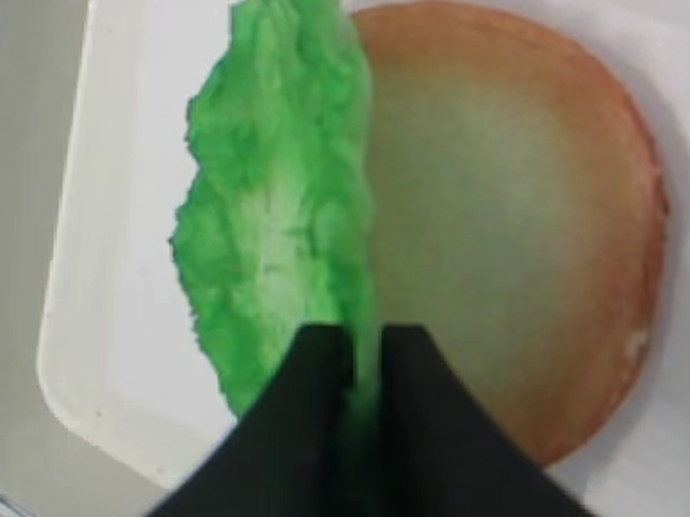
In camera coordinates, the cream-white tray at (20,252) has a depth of 0.25 meters.
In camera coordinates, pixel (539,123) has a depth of 0.16 meters.
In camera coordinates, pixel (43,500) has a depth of 0.24 meters.
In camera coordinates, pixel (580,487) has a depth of 0.19 meters.
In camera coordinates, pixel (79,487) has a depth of 0.25 meters.
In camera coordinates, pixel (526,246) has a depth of 0.16 meters.
